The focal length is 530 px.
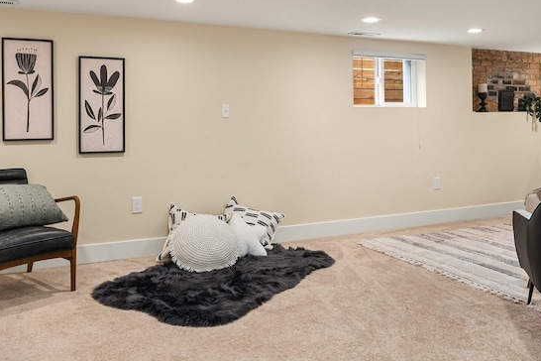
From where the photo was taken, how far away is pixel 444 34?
17.4ft

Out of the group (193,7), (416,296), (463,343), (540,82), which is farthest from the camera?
(540,82)

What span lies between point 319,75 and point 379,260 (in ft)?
6.49

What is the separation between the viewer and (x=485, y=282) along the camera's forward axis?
357 centimetres

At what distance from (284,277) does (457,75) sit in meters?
3.63

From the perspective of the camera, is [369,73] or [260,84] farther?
[369,73]

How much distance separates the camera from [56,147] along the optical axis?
4.11m

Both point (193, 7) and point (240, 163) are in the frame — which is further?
point (240, 163)

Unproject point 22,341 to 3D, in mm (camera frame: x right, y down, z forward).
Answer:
(-1248, 809, 2607)

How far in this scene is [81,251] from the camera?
13.8 feet

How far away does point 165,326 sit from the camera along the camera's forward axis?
2.80 m

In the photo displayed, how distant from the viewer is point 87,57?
4.17 meters

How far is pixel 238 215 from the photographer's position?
4554 millimetres

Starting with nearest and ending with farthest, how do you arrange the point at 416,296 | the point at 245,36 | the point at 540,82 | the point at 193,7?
the point at 416,296, the point at 193,7, the point at 245,36, the point at 540,82

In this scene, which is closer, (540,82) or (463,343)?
(463,343)

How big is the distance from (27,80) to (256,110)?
1986 mm

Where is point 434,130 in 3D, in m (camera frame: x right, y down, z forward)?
(1.84, -0.56, 5.96)

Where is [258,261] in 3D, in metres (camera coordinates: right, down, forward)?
(-0.10, 0.63, 4.13)

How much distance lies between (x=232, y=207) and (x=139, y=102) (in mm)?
1214

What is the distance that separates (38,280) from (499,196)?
5.25 meters

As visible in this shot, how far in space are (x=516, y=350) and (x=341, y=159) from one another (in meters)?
3.13

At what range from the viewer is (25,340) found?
262 cm

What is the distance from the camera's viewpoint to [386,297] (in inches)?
130
